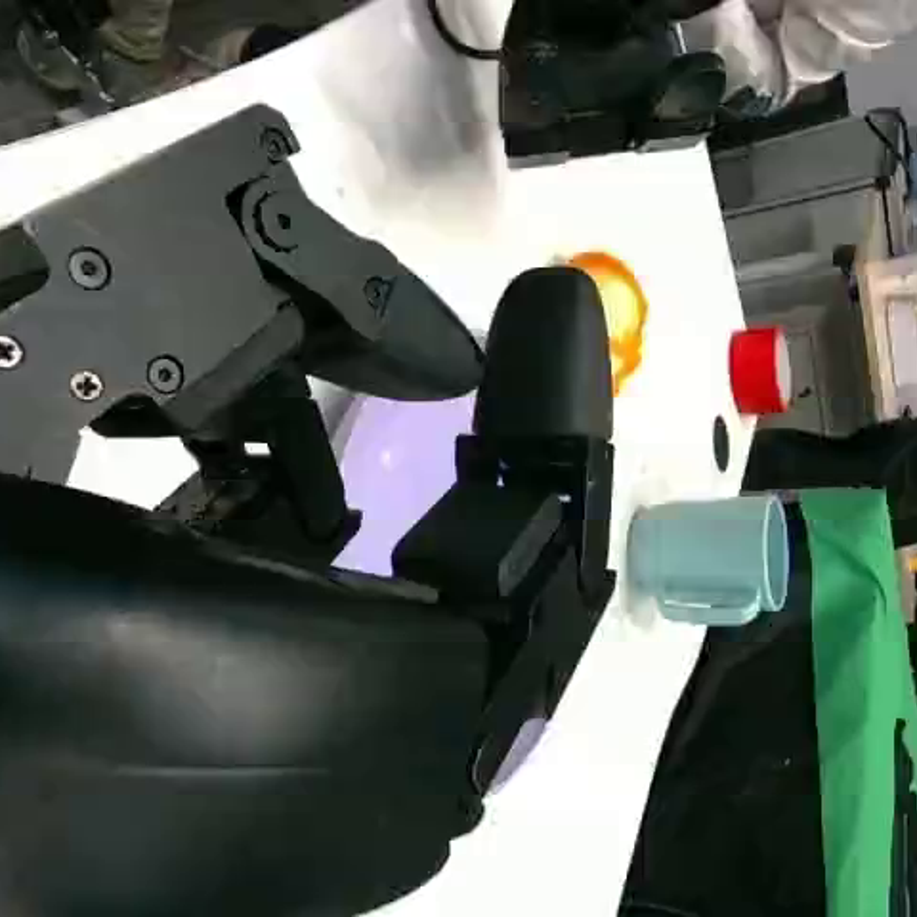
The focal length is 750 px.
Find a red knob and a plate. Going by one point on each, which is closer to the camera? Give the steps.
Red knob: at (757, 369), depth ≈ 77.8 cm
Plate: at (386, 470), depth ≈ 28.9 cm
Comparison: 28.9 < 77.8
Answer: plate
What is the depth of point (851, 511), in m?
1.162
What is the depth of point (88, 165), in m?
0.197
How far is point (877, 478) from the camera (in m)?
1.433
